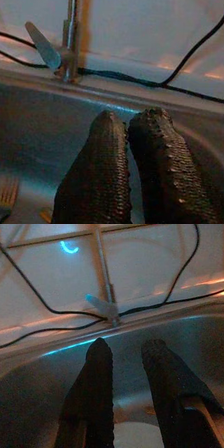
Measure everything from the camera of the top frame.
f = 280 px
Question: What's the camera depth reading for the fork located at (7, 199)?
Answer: about 16.6 inches

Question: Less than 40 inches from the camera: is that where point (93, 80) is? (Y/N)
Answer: Y

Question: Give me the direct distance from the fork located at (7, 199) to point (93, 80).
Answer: about 8.7 inches

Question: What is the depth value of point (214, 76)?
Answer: about 17.1 inches

